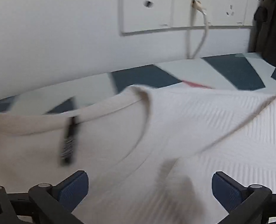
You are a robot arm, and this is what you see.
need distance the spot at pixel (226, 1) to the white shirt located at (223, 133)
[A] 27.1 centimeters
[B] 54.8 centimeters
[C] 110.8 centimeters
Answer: [A]
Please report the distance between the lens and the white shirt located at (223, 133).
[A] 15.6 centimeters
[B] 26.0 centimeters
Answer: [B]
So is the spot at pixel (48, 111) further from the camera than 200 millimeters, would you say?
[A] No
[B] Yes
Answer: [B]
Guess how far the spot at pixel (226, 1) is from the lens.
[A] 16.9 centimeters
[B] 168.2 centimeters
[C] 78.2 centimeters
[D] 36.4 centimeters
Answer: [D]
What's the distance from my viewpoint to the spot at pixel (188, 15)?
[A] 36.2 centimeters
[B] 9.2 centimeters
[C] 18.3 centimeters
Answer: [A]
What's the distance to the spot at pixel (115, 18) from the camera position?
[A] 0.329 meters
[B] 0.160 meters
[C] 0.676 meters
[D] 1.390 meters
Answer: [A]
